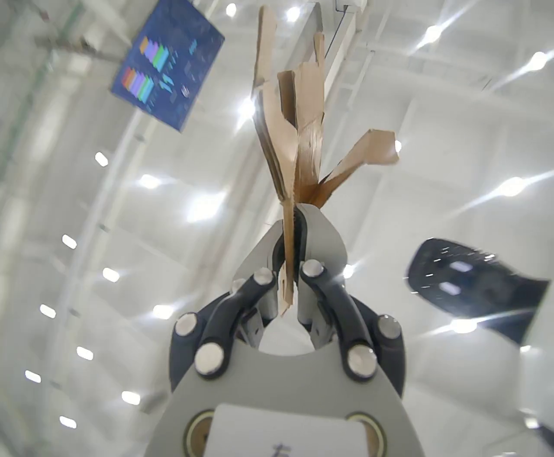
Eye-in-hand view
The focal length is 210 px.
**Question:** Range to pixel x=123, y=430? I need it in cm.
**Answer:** About 440.9 cm

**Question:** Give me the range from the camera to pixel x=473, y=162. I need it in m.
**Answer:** About 3.425 m

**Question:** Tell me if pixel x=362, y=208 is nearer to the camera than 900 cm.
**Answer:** Yes

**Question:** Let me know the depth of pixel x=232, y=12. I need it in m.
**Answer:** About 4.196 m

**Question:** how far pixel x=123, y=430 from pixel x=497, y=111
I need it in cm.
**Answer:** About 1048.2 cm

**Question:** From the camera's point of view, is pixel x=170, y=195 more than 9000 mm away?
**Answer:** No

